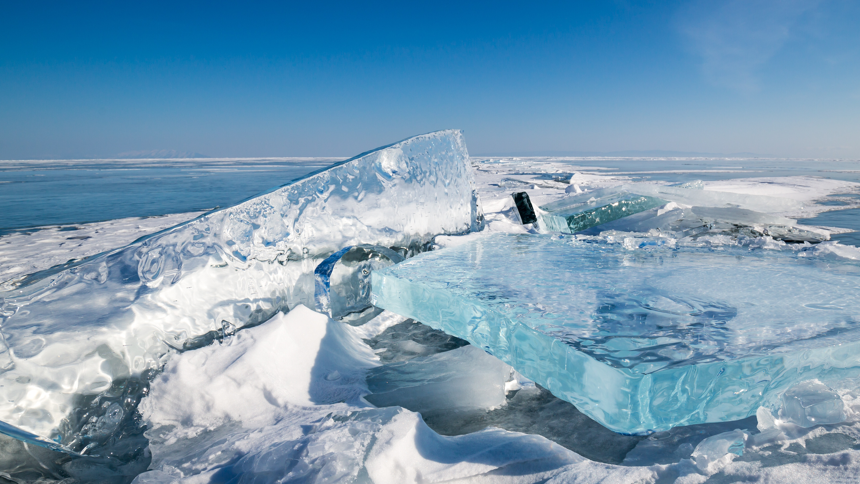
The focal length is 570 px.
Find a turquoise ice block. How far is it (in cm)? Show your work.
Location: (594, 209)
Endpoints: (541, 218), (666, 199)
Apparent size = sqrt((666 - 541)^2 + (218 - 199)^2) = 126 px
Physical size ≈ 85.0 cm
Depth = focal length * physical size / apparent size = 570 * 85.0 / 126 = 384.5 cm
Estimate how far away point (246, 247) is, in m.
2.109
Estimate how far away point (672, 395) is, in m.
1.457
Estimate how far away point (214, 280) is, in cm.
200.8
